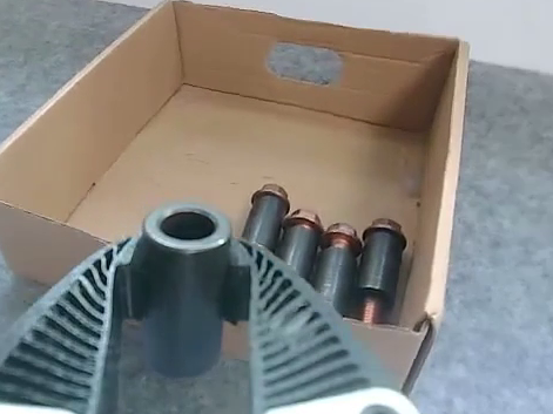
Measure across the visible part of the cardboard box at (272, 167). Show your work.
Physical size ≈ 19.3 cm
Edges: (47, 102), (451, 220)
Apparent size = √((451 - 47)² + (220 - 102)²) = 421 px
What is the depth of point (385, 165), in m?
0.326
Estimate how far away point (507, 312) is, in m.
0.247
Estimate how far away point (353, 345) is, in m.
0.089
